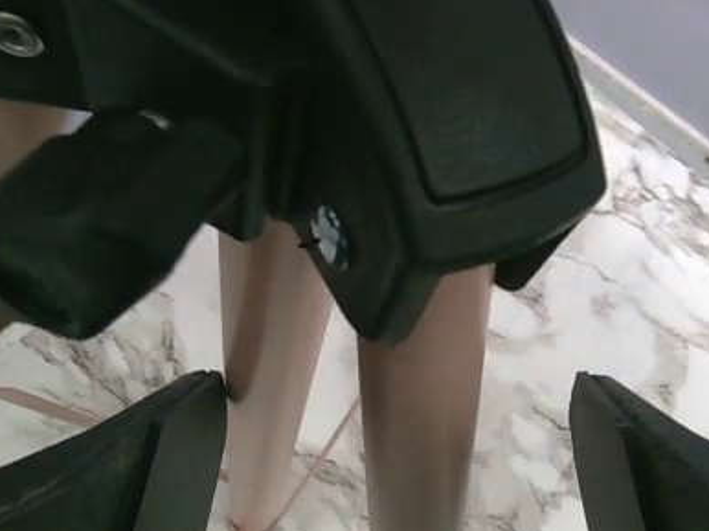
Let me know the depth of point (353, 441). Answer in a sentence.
Its depth is about 34.5 centimeters.
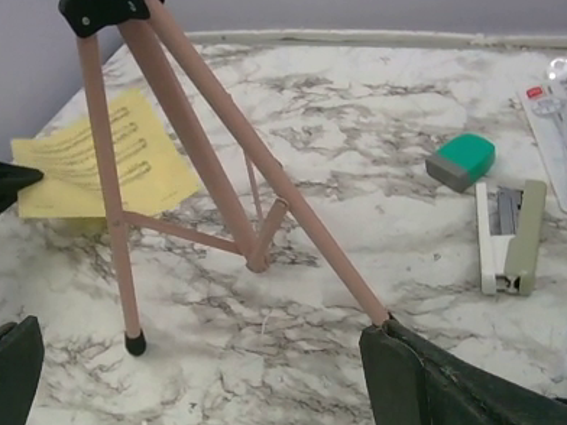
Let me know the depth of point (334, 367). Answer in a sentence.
Its depth is about 45.5 centimeters.
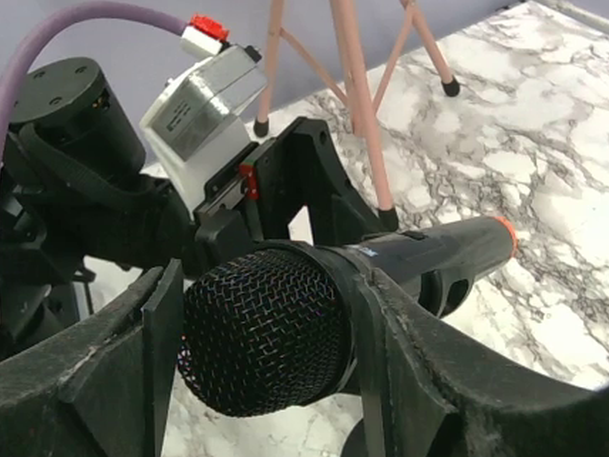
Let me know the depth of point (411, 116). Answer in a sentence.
Its depth is about 67.7 centimeters.
